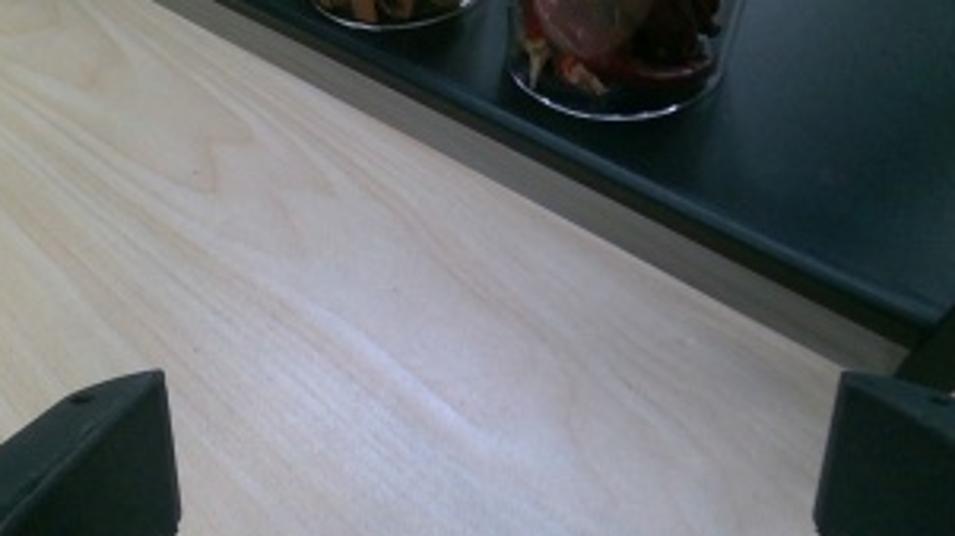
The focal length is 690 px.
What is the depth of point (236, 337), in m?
0.17
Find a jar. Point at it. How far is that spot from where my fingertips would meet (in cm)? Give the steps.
Where the fingertips would meet: pixel (488, 391), depth ~ 11.2 cm
Jar: pixel (620, 33), depth ~ 17.2 cm
Forward = object depth - fingertip depth = 17.2 - 11.2 = 6.0 cm
Right of the fingertips ~ 3.8 cm
Down from the fingertips ~ -8.6 cm
Straight-line distance = sqrt(forward**2 + right**2 + down**2) = sqrt(6.0**2 + 3.8**2 + (-8.6)**2) = 11.2 cm
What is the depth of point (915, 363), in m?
0.14
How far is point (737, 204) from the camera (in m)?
0.17
